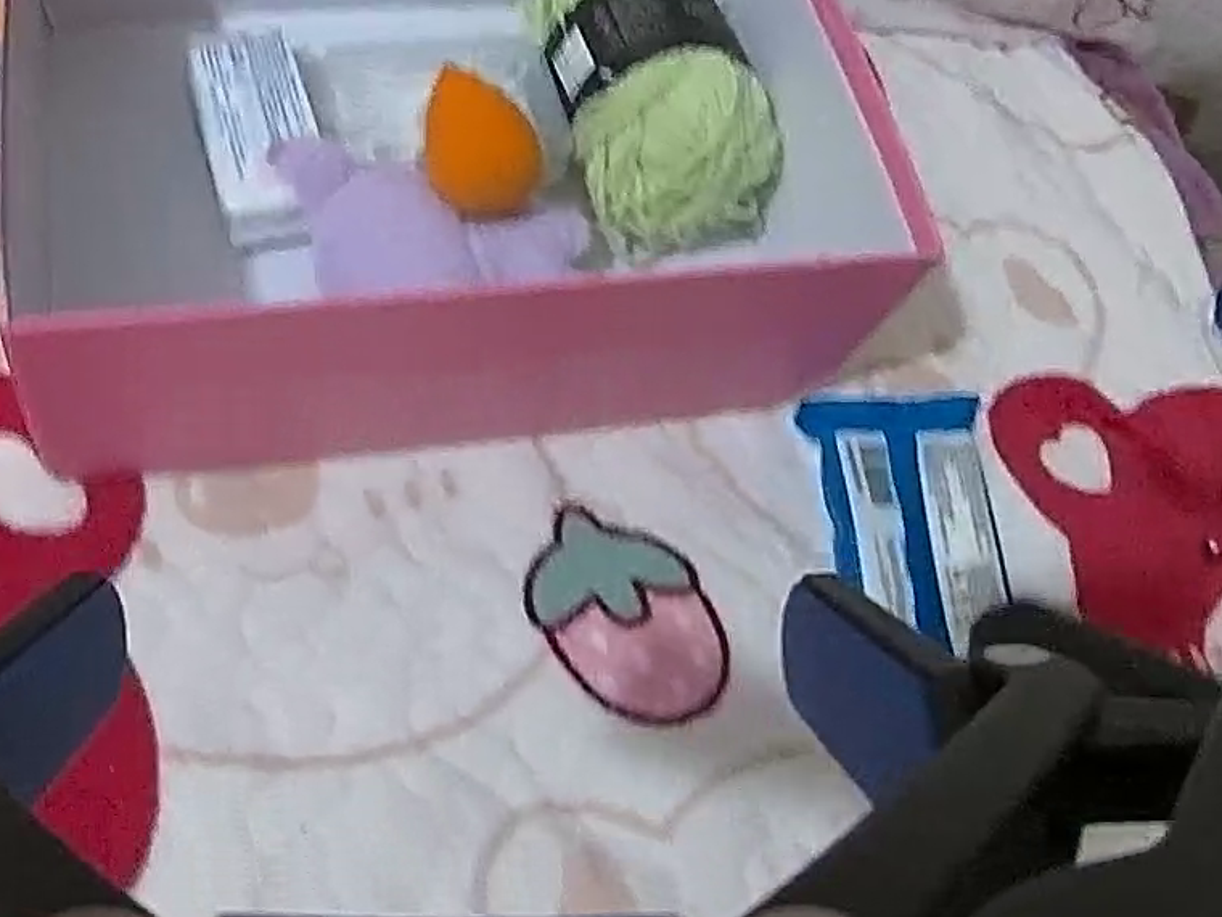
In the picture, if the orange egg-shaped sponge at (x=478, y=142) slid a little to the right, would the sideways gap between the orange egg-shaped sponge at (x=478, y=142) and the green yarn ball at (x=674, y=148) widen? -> no
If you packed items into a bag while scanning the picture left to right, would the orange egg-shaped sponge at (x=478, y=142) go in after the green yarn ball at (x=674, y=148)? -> no
